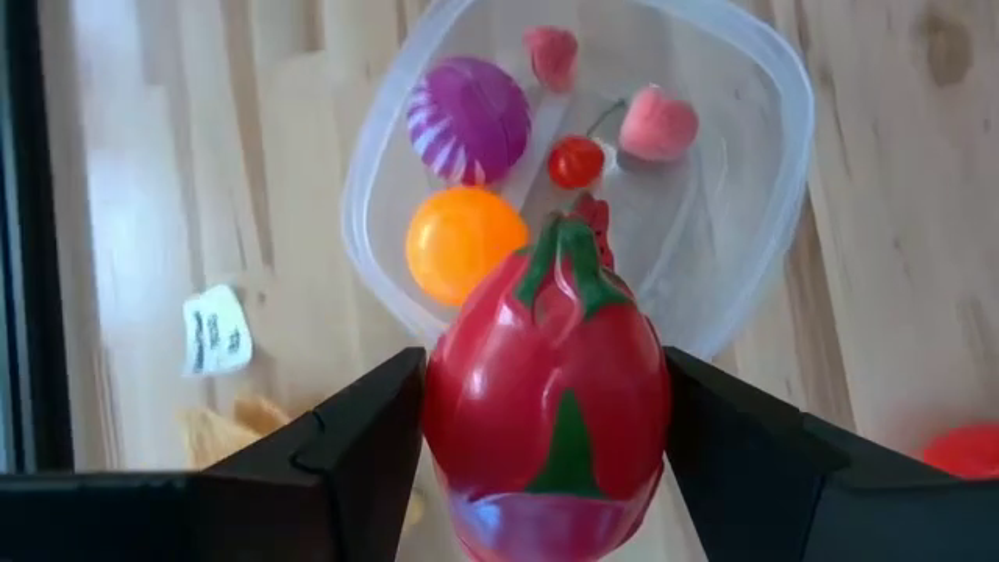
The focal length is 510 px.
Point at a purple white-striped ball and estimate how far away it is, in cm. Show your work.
Location: (470, 110)
Opposite edges: (420, 82), (517, 160)
Span in the image = sqrt((517 - 420)**2 + (160 - 82)**2) = 124 px
Actual span ~ 5.1 cm
Depth = focal length * actual span / span in the image = 510 * 5.1 / 124 = 21.0 cm
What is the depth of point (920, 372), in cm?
20.7
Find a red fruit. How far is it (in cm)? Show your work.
Location: (578, 156)
Opposite edges: (548, 162), (603, 162)
Span in the image = 603 - 548 = 55 px
Actual span ~ 2.3 cm
Depth = focal length * actual span / span in the image = 510 * 2.3 / 55 = 21.3 cm
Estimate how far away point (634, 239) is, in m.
0.229
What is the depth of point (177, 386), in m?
0.265
